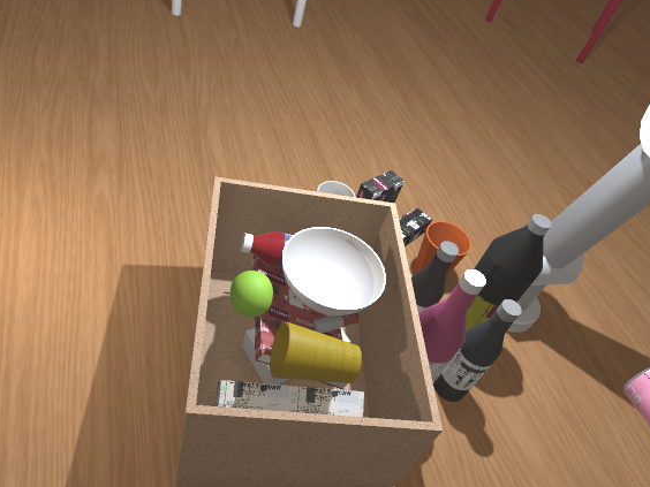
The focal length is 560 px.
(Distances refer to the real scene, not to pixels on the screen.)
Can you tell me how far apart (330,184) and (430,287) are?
1.136ft

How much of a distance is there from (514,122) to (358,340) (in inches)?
40.17

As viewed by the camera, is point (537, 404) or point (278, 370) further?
point (537, 404)

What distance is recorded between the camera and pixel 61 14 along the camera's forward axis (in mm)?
1514

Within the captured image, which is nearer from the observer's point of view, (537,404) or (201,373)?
(201,373)

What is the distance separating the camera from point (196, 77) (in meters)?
1.458

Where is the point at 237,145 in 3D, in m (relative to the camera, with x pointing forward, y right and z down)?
(1.303, -0.203, -0.229)

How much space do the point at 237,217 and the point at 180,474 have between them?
40.6cm

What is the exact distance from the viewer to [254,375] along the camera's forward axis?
89.7 centimetres

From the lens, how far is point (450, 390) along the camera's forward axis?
0.941 metres

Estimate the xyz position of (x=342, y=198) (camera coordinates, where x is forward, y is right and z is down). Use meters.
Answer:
(0.915, 0.029, -0.073)

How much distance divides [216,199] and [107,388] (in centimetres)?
32.6

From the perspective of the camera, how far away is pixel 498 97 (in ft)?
5.877

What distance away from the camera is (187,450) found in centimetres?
67.1

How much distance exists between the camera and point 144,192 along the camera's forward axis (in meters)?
1.124

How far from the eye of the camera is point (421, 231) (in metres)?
1.223

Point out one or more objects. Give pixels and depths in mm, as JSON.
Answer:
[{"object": "cup", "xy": [312, 356], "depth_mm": 710}, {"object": "battery", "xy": [334, 322], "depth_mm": 849}, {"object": "bottle", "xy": [476, 354], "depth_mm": 865}, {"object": "bowl", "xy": [332, 271], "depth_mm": 891}]
